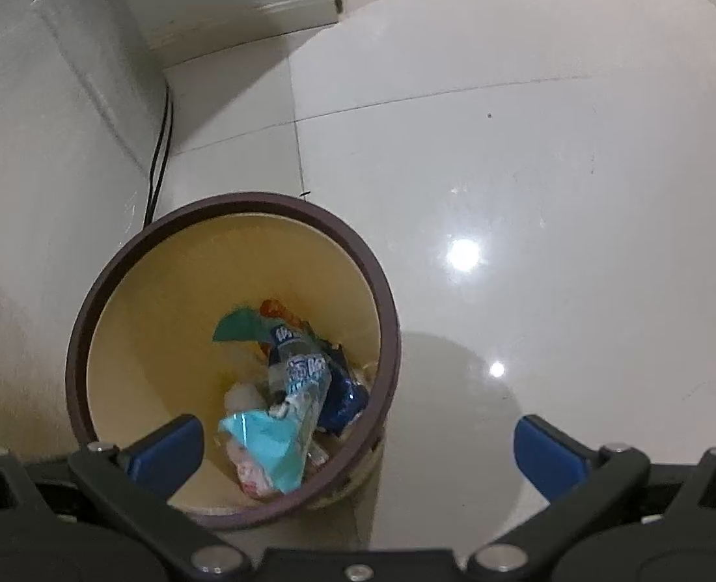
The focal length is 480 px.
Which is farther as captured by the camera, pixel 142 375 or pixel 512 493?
pixel 512 493

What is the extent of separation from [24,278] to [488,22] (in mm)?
931

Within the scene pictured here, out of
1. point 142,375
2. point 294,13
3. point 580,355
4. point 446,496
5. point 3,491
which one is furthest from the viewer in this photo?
point 294,13

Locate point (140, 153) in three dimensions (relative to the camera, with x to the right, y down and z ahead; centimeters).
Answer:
(-33.9, -21.6, 68.4)

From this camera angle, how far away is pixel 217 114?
813 mm

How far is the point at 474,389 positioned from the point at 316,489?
0.32 meters

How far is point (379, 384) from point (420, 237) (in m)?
0.38

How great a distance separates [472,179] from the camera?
67.7cm

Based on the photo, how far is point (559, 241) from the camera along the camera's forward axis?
2.011 feet

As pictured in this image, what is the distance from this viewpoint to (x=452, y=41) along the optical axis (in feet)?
2.75

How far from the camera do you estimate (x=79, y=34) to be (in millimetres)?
514

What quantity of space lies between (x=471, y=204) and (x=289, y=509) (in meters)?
0.51

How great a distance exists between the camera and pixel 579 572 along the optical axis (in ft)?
0.16

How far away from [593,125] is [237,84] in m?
0.65

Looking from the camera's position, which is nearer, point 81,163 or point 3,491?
point 3,491

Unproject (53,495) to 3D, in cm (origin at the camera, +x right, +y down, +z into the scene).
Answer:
(-6.1, 4.0, 7.6)

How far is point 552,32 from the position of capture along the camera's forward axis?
2.728 ft

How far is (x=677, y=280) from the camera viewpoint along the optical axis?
22.13 inches

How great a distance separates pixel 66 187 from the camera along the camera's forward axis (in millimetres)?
485

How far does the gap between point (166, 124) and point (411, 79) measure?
1.457 feet

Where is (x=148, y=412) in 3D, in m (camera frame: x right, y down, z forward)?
(-0.184, 0.106, 0.389)

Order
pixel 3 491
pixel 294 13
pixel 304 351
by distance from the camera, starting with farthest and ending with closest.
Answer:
pixel 294 13, pixel 304 351, pixel 3 491

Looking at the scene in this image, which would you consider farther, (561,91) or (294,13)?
(294,13)
